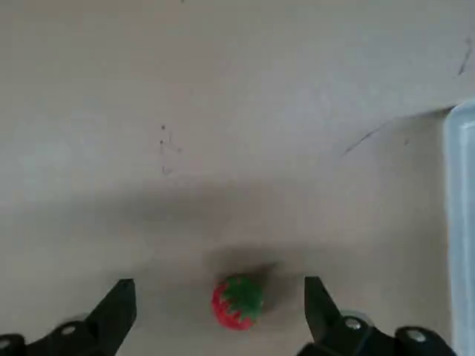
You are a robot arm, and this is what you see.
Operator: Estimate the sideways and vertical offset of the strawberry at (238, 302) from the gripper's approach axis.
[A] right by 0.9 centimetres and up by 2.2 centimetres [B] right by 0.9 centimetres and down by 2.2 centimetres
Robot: B
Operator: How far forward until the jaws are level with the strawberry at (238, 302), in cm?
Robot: 1.4 centimetres
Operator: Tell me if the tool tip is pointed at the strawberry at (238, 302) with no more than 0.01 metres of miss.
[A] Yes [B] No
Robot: B
